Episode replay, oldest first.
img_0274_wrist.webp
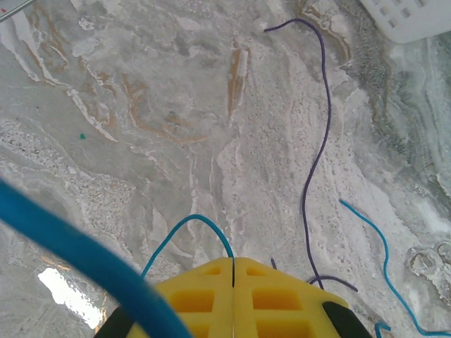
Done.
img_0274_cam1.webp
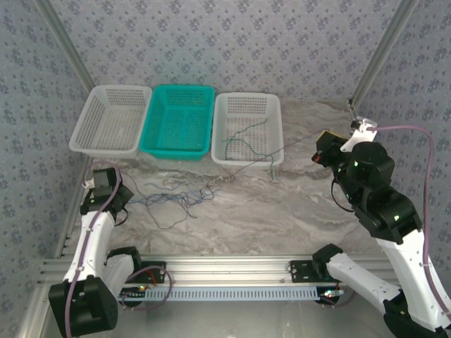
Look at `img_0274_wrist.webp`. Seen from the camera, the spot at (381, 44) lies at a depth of 21.9cm.
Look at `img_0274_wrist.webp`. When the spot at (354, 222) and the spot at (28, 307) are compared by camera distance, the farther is the spot at (354, 222).
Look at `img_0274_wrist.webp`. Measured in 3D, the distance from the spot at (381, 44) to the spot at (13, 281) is 29.8cm.
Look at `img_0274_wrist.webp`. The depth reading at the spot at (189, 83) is 18.3cm.
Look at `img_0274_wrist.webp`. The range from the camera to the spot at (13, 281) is 15.1cm.
